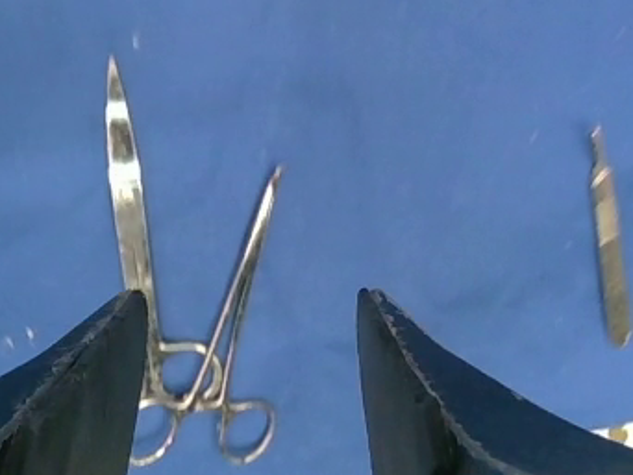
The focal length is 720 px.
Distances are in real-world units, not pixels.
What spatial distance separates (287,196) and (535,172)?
10.0 centimetres

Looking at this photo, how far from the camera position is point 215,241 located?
0.884ft

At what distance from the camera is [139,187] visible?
25.4 centimetres

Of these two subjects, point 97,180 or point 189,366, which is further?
point 189,366

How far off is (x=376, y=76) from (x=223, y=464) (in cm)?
17.2

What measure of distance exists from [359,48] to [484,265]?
0.343 ft

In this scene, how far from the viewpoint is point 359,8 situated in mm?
248

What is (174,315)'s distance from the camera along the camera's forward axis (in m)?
0.277

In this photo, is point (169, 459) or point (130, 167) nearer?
point (130, 167)

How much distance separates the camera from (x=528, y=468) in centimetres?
6.4

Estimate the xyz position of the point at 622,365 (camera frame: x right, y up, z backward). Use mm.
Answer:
(143, -59, -346)

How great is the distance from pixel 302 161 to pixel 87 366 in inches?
6.74

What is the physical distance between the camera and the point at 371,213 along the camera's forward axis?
0.279m

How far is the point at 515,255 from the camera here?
0.301 m

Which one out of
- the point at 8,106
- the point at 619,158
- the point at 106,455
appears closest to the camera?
the point at 106,455

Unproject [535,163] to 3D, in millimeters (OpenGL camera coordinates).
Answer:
(86, 29, -285)

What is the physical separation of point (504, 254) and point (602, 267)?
50mm

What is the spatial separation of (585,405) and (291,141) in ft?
0.654

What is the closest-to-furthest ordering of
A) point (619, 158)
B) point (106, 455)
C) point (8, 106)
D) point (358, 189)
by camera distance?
point (106, 455), point (8, 106), point (358, 189), point (619, 158)

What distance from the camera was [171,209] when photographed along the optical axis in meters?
0.261

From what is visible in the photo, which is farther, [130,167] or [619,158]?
[619,158]

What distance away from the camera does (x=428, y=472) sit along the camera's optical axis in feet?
0.268

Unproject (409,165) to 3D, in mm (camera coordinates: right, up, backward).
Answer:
(35, 28, -274)
